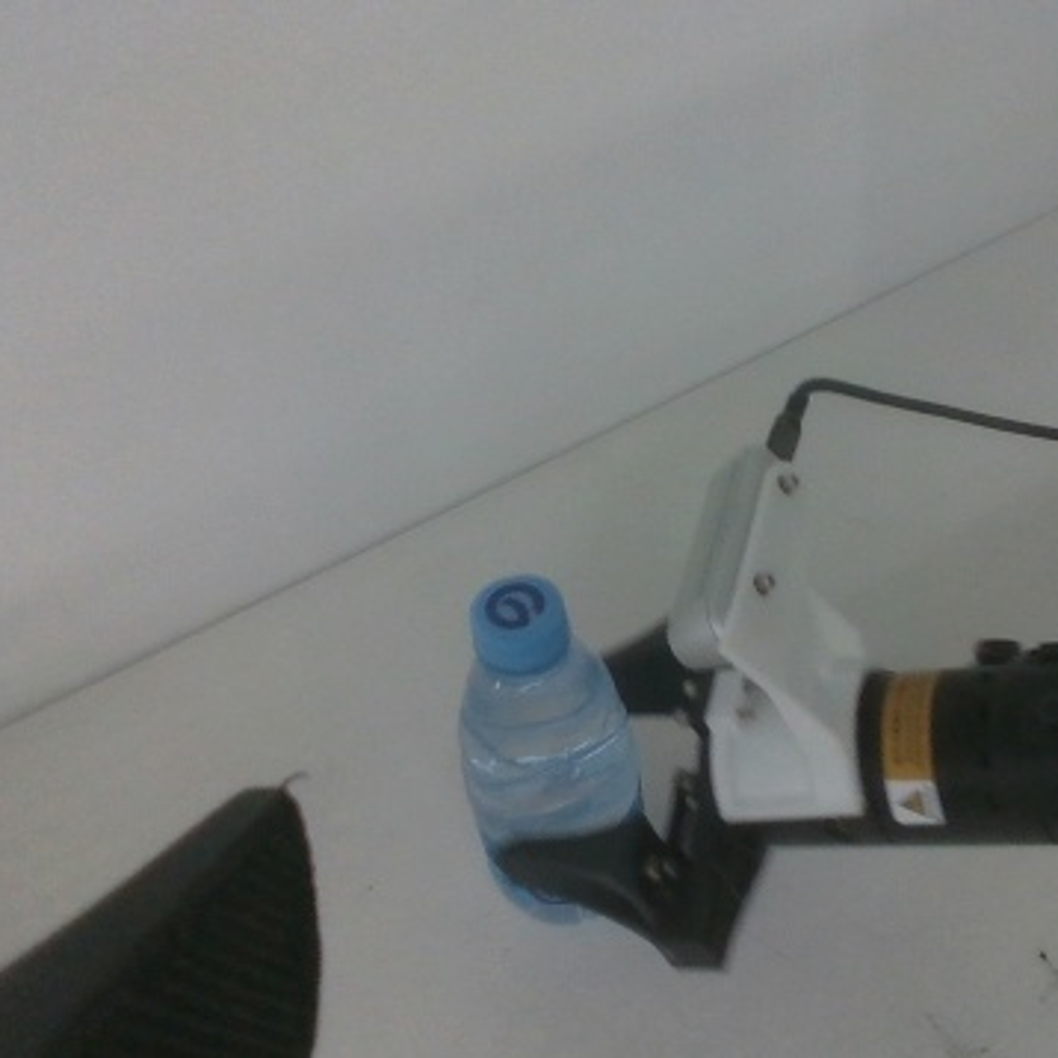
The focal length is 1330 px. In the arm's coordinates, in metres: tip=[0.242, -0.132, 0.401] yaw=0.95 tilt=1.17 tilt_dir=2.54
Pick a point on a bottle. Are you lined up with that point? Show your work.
Bottle: at (548, 752)
Where the gripper would land if lowered straight down: below the image
Error right in the image ≈ -0.060 m
Error up in the image ≈ 0.203 m
Image right, in the arm's axes = (cos(yaw), sin(yaw)) = (cos(0.95), sin(0.95)) = (0.582, 0.813)
Image up, in the arm's axes = (-sin(yaw), cos(yaw)) = (-0.813, 0.582)
Move = error right × image right + error up × image up = -0.060 × (0.582, 0.813) + 0.203 × (-0.813, 0.582) = (-0.200, 0.069) m
Goal = tip + move = (0.242, -0.132) + (-0.200, 0.069) = (0.042, -0.063) m
Distance to move = √((-0.200)² + 0.069²) = 0.212 m
Lined up (within 0.02 m)? 0.212 ≥ 0.02, so no
